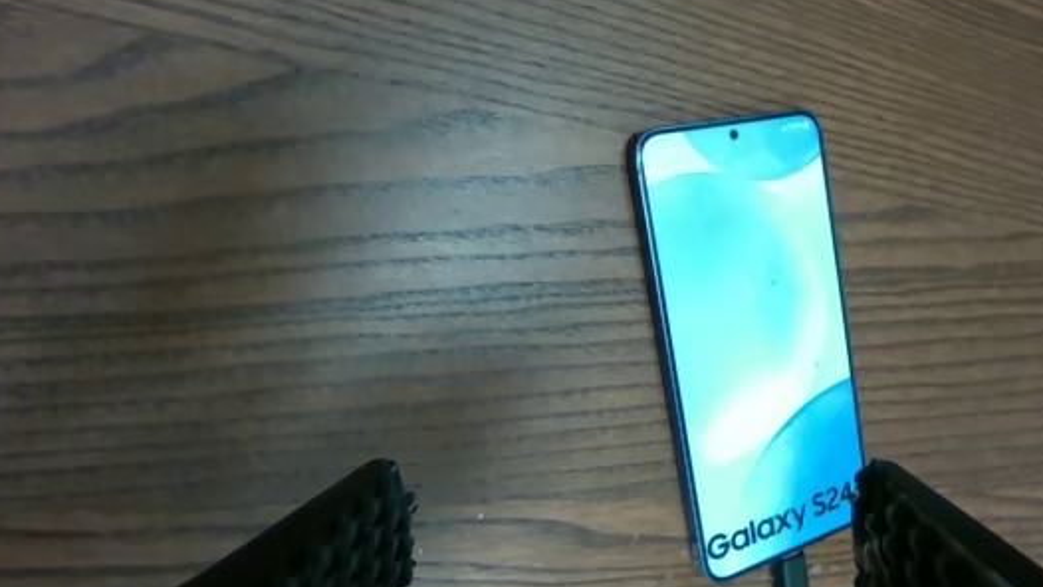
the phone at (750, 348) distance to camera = 23 centimetres
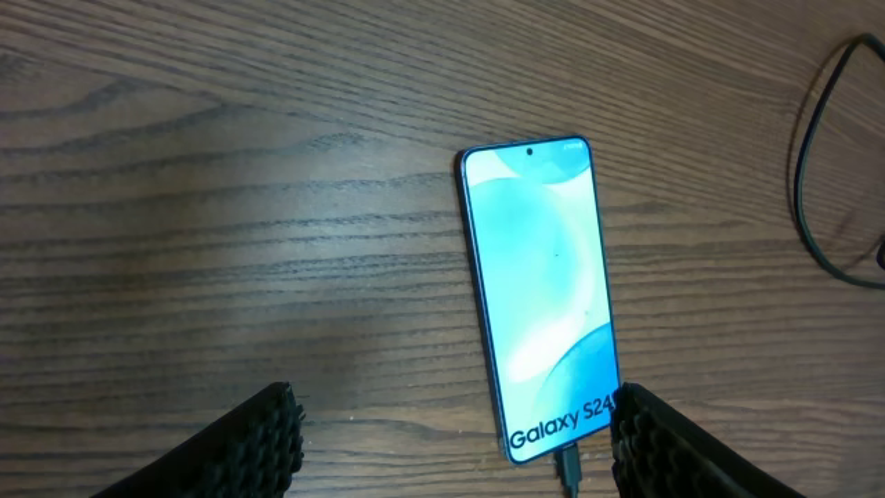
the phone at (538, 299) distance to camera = 23 centimetres
